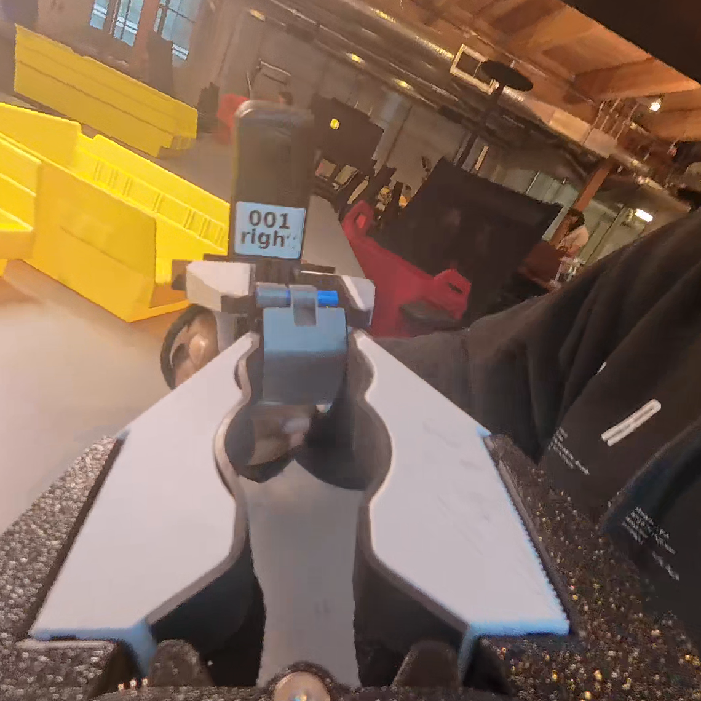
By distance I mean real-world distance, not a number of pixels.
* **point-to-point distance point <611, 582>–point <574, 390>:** 29.8 centimetres
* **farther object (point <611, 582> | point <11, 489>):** point <11, 489>
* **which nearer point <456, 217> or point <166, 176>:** point <166, 176>
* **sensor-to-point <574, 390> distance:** 34.5 centimetres
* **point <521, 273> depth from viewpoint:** 382.2 centimetres
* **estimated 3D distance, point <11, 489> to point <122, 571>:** 21.9 centimetres
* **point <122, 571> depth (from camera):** 6.5 centimetres
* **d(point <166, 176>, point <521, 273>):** 355.1 centimetres
